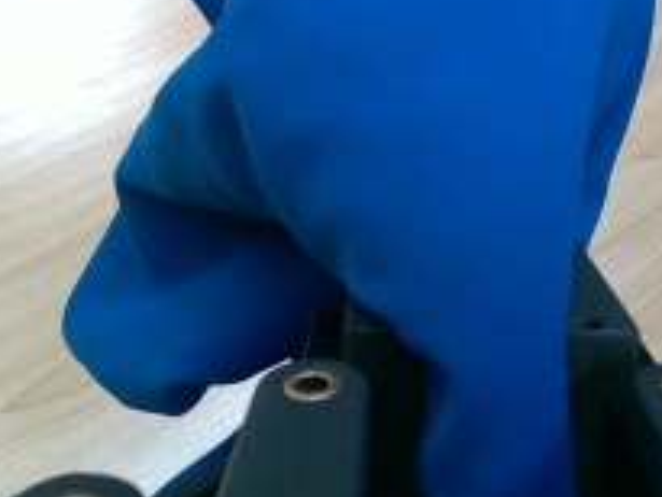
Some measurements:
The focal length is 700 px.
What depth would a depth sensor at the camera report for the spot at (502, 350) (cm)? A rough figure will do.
The camera is 7 cm from the spot at (502, 350).
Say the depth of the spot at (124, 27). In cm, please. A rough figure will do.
33 cm from the camera.
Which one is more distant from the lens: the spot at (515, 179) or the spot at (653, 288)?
The spot at (653, 288) is more distant.
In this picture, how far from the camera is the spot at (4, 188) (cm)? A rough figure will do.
It's 28 cm away.
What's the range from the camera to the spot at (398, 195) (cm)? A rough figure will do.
About 7 cm.
